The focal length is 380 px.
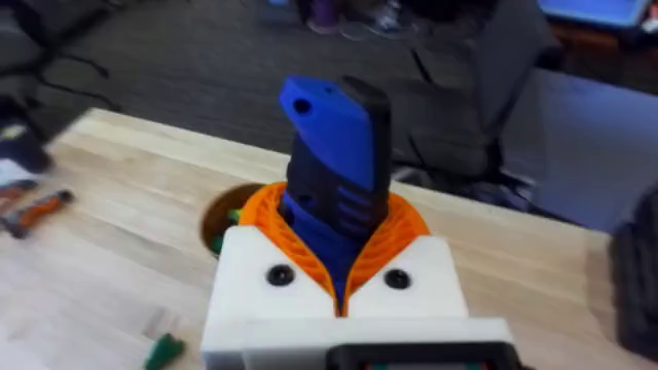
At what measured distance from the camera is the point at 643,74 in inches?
47.26

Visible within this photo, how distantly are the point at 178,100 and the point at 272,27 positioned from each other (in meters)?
1.11

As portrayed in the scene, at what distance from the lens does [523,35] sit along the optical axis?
106.0 centimetres

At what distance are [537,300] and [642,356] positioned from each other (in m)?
0.12

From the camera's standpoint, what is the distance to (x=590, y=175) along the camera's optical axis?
116.9 cm

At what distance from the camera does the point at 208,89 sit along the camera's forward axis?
2.65m

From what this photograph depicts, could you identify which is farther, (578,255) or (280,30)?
(280,30)

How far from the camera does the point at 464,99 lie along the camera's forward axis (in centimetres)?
158.4

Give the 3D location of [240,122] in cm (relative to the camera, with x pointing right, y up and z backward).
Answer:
(-58.7, 35.6, -236.2)

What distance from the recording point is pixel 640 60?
3.612ft

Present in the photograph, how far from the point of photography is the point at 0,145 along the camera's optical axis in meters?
0.77

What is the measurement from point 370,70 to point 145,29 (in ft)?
7.22

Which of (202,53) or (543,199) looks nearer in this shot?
(543,199)

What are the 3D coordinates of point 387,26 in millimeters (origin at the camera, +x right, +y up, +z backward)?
(410, 1178, -2886)

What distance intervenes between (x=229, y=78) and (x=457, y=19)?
1760mm

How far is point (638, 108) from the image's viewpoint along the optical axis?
121.8cm

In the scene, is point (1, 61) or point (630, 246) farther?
point (1, 61)
